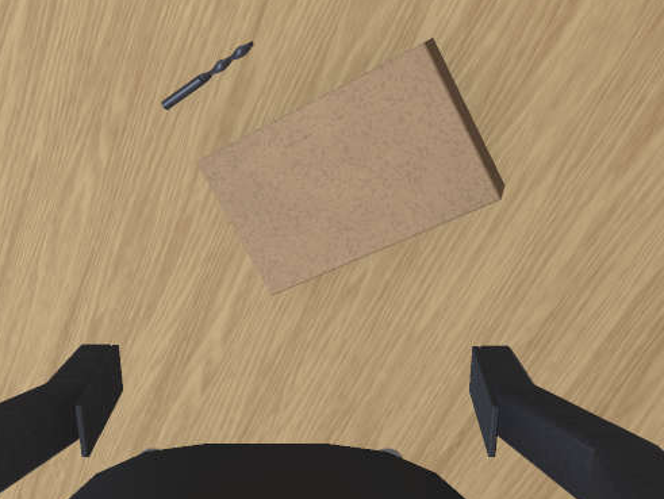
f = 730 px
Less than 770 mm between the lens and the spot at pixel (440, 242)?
Yep.
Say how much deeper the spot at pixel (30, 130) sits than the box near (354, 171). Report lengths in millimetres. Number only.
73
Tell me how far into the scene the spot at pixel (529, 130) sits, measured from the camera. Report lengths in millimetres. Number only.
326
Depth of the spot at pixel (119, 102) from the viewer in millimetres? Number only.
381
